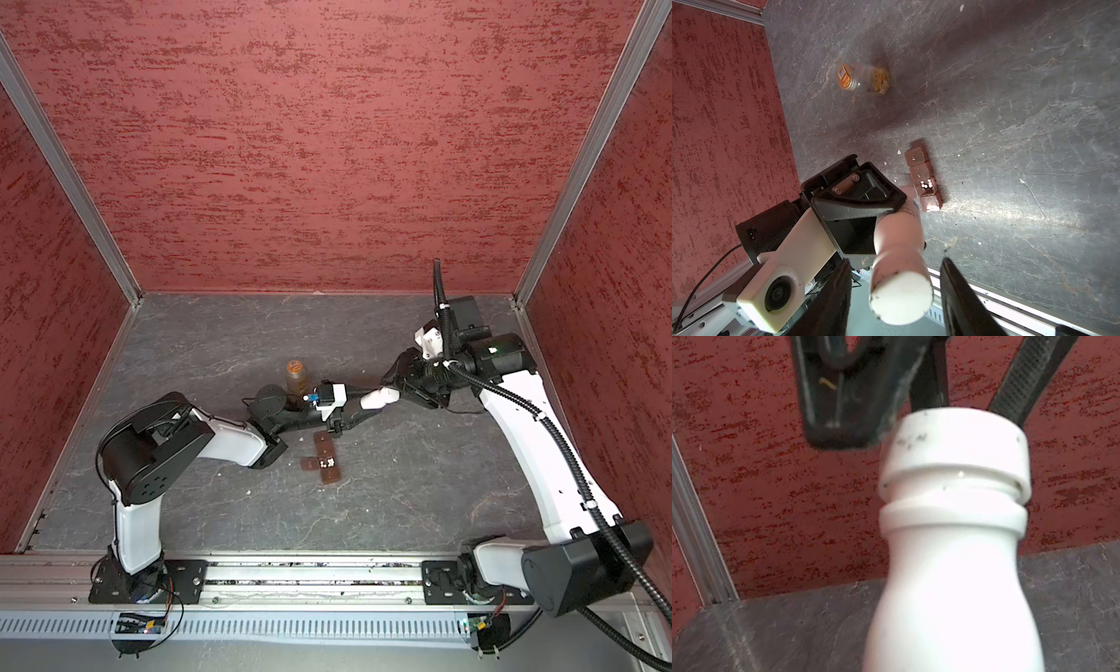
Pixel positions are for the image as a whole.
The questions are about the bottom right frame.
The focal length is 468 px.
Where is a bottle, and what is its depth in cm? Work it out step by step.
Pixel: (954, 623)
Opposite edges: (868, 631), (1037, 631)
Size in the image = 1037 - 868 = 169 px
True size: about 3.0 cm
Distance = focal length * true size / size in the image = 468 * 3.0 / 169 = 8.3 cm
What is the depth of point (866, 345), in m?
0.080
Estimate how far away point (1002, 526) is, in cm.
8.5
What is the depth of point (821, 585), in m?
0.698
